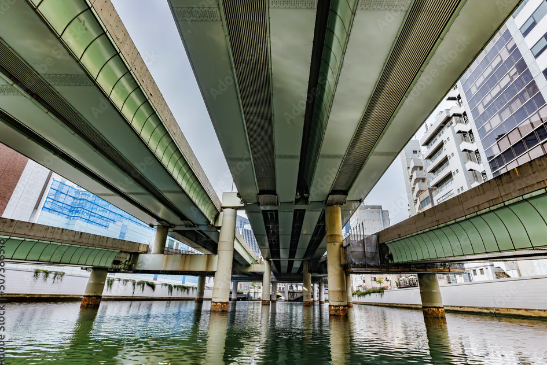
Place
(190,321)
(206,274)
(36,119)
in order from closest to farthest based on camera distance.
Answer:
(36,119), (190,321), (206,274)

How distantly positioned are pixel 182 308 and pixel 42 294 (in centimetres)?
1683

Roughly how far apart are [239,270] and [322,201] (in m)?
34.5

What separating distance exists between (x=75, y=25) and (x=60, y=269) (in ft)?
133

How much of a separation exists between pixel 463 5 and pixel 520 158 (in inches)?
1159

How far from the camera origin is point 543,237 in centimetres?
919

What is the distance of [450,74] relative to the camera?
32.4ft

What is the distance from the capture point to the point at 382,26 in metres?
8.16

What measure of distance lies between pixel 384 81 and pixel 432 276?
62.3ft

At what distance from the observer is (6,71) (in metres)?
9.23

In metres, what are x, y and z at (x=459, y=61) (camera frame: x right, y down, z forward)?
(6.40, -4.15, 9.30)

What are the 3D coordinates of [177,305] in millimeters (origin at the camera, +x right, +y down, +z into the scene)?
(-14338, 18451, 41436)

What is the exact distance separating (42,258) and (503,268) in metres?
46.6

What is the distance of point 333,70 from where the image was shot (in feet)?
33.7

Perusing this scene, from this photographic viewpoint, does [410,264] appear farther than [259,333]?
Yes

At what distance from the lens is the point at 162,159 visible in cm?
1530

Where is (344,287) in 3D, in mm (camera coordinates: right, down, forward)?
(5579, 8259, 21534)

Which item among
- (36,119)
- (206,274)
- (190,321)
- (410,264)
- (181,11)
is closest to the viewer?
(181,11)

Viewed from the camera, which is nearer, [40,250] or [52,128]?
[52,128]

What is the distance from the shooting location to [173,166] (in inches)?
667

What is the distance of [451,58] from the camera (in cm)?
920

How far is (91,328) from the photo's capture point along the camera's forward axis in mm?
12090

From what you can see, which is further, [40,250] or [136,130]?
[40,250]
